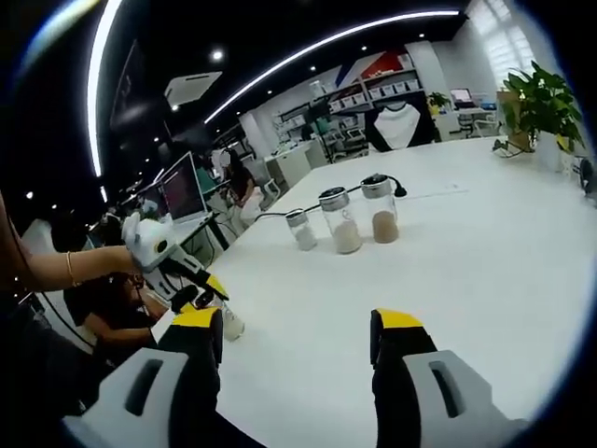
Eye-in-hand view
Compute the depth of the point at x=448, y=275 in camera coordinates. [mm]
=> around 220 mm
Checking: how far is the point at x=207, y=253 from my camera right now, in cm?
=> around 233.4 cm
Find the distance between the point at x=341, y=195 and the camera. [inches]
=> around 13.0 in
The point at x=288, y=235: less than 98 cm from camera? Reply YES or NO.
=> YES
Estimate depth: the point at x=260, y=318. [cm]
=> around 31.2 cm
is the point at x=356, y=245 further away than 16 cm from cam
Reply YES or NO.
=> YES
